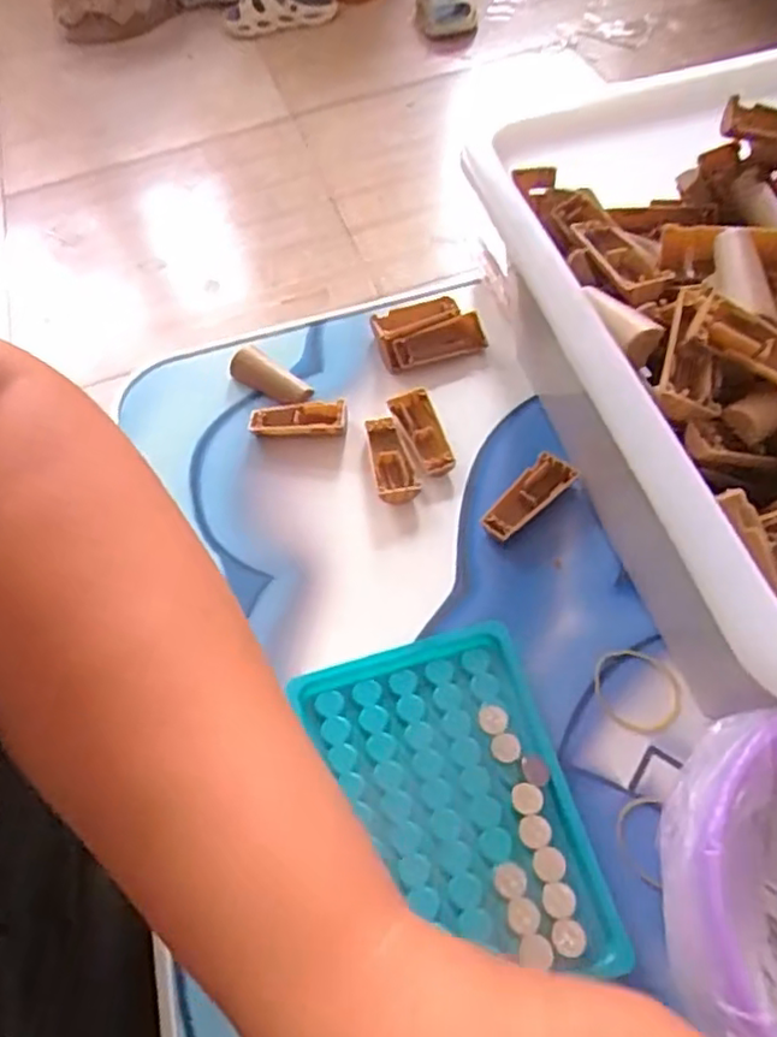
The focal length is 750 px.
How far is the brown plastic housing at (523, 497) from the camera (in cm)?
35.2
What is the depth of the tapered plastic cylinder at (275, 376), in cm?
40.6
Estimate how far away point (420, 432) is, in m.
0.370
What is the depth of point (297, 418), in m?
0.382
